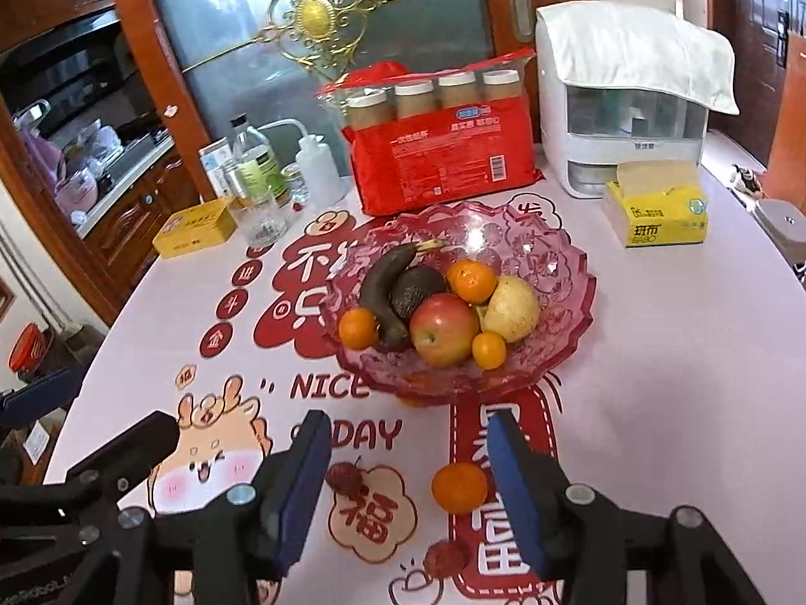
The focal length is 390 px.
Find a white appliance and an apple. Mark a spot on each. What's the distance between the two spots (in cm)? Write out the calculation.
White appliance: at (631, 82), depth ≈ 35.4 cm
Apple: at (444, 323), depth ≈ 35.6 cm
Difference across the image ≈ 38.0 cm
Depth difference = 35.6 − 35.4 = 0.2 cm
Straight-line distance = √(difference across the image² + depth difference²) = √(38.0² + 0.2²) = 38.0 cm
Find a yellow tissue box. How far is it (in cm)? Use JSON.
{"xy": [656, 202], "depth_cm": 41.7}
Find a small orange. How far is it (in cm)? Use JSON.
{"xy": [458, 484], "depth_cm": 27.7}
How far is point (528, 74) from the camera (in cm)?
53.9
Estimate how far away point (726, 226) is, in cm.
43.9
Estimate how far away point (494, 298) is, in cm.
35.4
